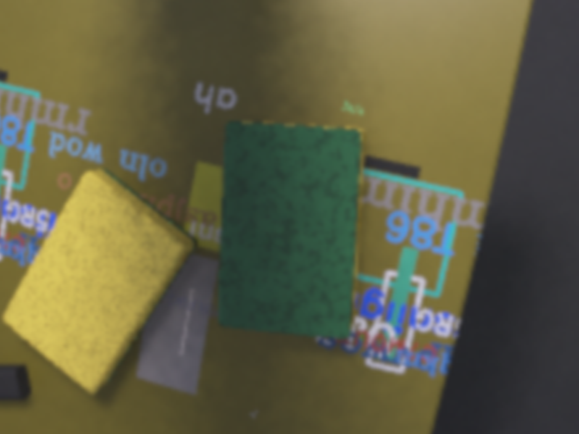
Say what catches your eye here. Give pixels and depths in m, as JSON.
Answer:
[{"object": "sponge", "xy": [98, 280], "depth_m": 0.445}]

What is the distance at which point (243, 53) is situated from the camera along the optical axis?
17.23 inches

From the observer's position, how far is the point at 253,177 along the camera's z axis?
420 mm

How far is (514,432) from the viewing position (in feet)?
3.44

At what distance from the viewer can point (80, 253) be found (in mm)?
445

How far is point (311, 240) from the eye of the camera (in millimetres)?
418

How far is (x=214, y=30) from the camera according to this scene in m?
0.44

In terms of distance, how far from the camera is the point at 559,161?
99.2 cm
